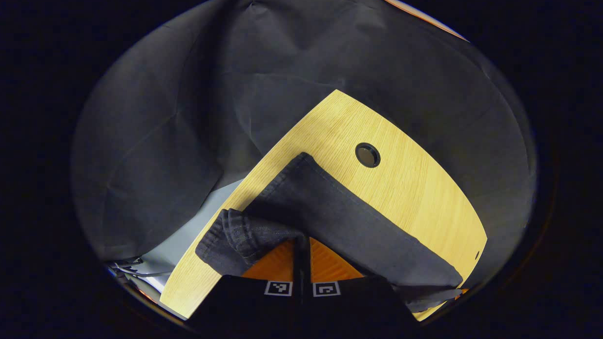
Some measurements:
[INFO] the surface at (282, 262) depth value: 9.1 centimetres.
[INFO] depth difference (the surface at (238, 142) farther than the surface at (209, 81)): 34.4 centimetres.
[INFO] distance from camera to the surface at (197, 195): 66.3 centimetres.
[INFO] lens-to-surface at (193, 189) distance: 60.2 centimetres.
[INFO] the surface at (189, 238) observed depth: 68.9 centimetres.
[INFO] depth reading for the surface at (199, 125): 42.8 centimetres.
